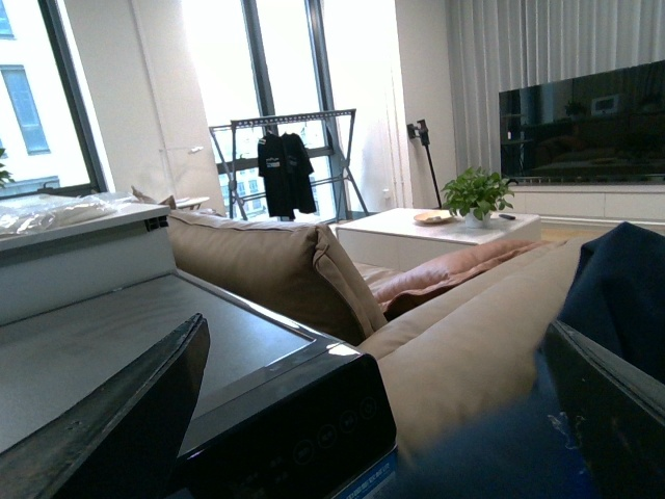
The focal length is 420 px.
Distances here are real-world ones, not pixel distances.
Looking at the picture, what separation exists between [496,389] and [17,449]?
574 mm

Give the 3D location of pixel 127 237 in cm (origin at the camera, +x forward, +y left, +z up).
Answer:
(68.6, 34.0, 3.1)

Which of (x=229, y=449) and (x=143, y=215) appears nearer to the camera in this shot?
(x=229, y=449)

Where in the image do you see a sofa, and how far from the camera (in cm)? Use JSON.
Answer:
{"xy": [468, 353], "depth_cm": 57.8}

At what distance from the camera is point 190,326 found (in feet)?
0.300

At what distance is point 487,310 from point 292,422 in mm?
482

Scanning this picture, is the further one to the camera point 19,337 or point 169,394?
point 19,337

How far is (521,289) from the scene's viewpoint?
0.741 m

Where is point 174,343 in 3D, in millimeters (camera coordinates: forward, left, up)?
(85, 33, -18)

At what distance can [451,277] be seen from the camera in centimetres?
101.9

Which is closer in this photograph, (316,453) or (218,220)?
(316,453)

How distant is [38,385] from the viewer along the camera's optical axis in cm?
38.5

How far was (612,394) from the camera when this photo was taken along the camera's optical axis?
77 millimetres

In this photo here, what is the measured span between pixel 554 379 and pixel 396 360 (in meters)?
0.499

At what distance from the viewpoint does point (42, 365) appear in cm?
42.5

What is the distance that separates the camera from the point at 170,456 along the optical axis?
0.085 metres

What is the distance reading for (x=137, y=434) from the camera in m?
0.072

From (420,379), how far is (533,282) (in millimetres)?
369
